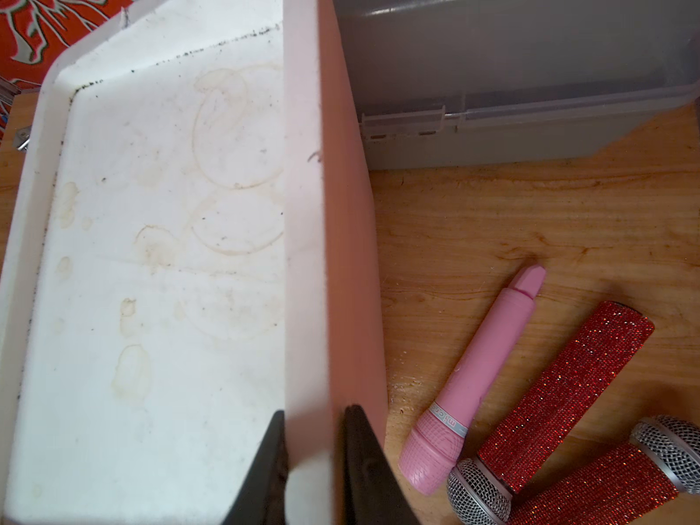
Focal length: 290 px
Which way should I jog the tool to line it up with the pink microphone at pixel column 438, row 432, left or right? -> right
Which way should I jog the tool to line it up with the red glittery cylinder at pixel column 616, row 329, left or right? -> right
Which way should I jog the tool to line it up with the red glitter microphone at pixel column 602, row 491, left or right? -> right
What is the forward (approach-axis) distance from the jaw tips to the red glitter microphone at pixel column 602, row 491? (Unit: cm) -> ~7.9 cm
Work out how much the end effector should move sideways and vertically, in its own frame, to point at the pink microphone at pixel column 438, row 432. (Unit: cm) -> 11.1 cm right, then 17.7 cm down
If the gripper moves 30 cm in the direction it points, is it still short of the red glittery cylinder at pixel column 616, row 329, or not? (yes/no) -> no
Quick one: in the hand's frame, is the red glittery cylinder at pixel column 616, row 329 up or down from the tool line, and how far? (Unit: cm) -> 8.3 cm down
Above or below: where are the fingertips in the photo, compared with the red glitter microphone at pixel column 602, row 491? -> above
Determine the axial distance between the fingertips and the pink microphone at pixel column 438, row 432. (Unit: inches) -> ~4.7 in
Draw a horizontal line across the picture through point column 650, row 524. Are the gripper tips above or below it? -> above
